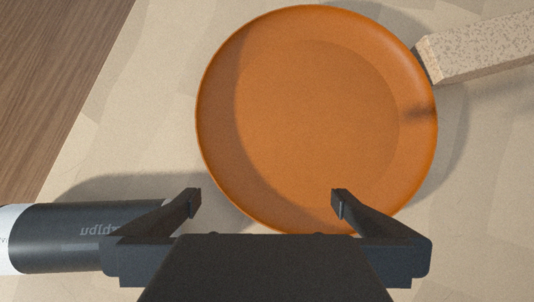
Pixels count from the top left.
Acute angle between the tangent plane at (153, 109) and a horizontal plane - 0°
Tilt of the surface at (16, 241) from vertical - 90°
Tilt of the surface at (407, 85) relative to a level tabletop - 29°
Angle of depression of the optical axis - 80°
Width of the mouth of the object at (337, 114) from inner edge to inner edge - 212 millimeters
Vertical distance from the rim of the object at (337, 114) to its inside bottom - 19 millimeters
